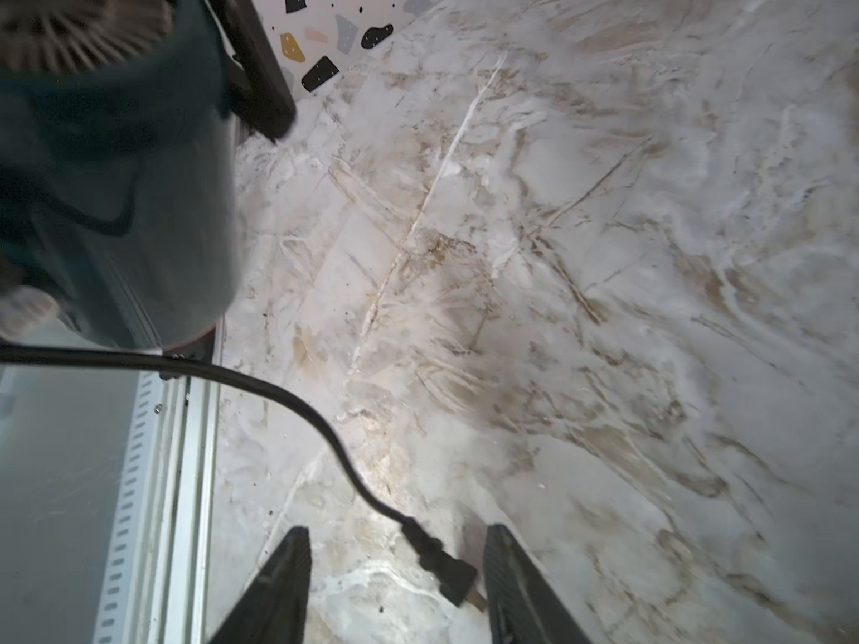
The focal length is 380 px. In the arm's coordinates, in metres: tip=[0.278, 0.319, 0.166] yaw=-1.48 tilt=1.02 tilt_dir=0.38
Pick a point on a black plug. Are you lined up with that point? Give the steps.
Black plug: at (456, 575)
Going straight down, the gripper lands at: (507, 549)
Gap right in the picture ≈ -0.031 m
Gap up in the picture ≈ -0.012 m
Picture right, in the arm's axes = (cos(yaw), sin(yaw)) = (cos(-1.48), sin(-1.48)) = (0.091, -0.996)
Picture up, in the arm's axes = (-sin(yaw), cos(yaw)) = (0.996, 0.091)
Move = gap right * picture right + gap up * picture up = -0.031 * (0.091, -0.996) + (-0.012) * (0.996, 0.091) = (-0.015, 0.030) m
Target = tip + move = (0.278, 0.319) + (-0.015, 0.030) = (0.263, 0.349) m
Length of the move = sqrt((-0.015)^2 + 0.030^2) = 0.034 m
Lined up (within 0.02 m)? 0.034 >= 0.02, so no
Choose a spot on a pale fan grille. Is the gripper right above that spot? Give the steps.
Pale fan grille: at (21, 35)
Going straight down, the gripper lands at: (507, 549)
Gap right in the picture ≈ -0.034 m
Gap up in the picture ≈ 0.076 m
Picture right, in the arm's axes = (cos(yaw), sin(yaw)) = (cos(-1.48), sin(-1.48)) = (0.091, -0.996)
Picture up, in the arm's axes = (-sin(yaw), cos(yaw)) = (0.996, 0.091)
Move = gap right * picture right + gap up * picture up = -0.034 * (0.091, -0.996) + 0.076 * (0.996, 0.091) = (0.073, 0.041) m
Target = tip + move = (0.278, 0.319) + (0.073, 0.041) = (0.351, 0.360) m
Length of the move = sqrt(0.073^2 + 0.041^2) = 0.084 m
Lined up (within 0.02 m)? 0.084 >= 0.02, so no
